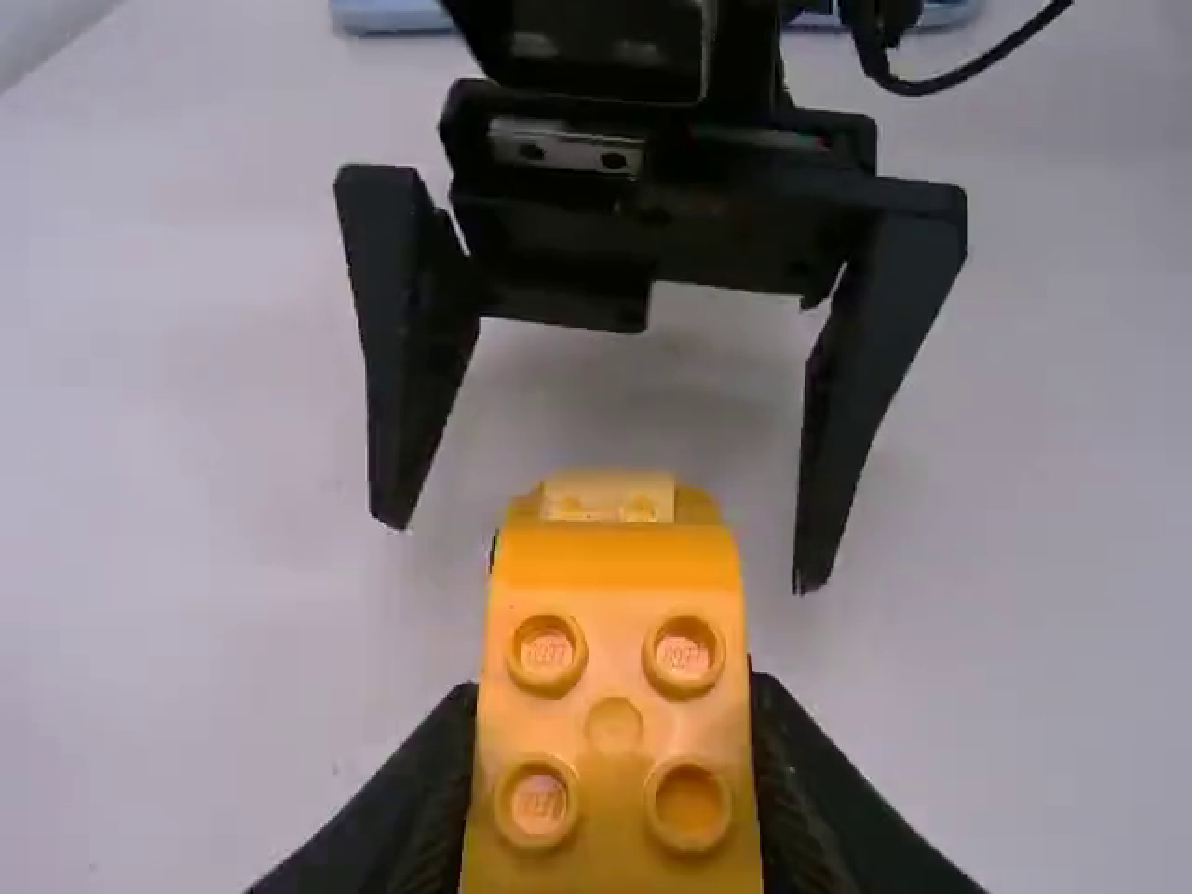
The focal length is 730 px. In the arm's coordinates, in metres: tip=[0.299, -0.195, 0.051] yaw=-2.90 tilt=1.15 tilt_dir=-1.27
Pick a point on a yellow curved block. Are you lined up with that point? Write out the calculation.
Yellow curved block: at (615, 691)
Where the gripper would land if lowered vertically: (615, 717)
Offset right in the image ≈ 0.002 m
Offset up in the image ≈ 0.000 m
Image right, in the arm's axes = (cos(yaw), sin(yaw)) = (cos(-2.90), sin(-2.90)) = (-0.971, -0.239)
Image up, in the arm's axes = (-sin(yaw), cos(yaw)) = (0.239, -0.971)
Move = offset right · image right + offset up · image up = 0.002 · (-0.971, -0.239) + 0.000 · (0.239, -0.971) = (-0.002, 0.000) m
Target = tip + move = (0.299, -0.195) + (-0.002, 0.000) = (0.297, -0.195) m
Distance to move = √((-0.002)² + 0.000²) = 0.002 m
Lined up (within 0.02 m)? 0.002 < 0.02, so yes
